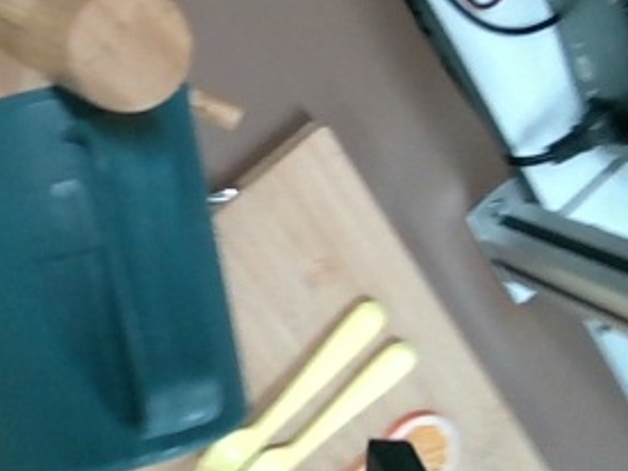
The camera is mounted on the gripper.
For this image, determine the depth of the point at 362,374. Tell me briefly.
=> Depth: 21.6 inches.
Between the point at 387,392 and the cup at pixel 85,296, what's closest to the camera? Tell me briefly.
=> the cup at pixel 85,296
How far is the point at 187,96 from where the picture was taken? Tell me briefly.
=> Around 8.3 inches.
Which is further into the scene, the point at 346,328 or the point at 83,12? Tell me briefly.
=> Farther: the point at 346,328
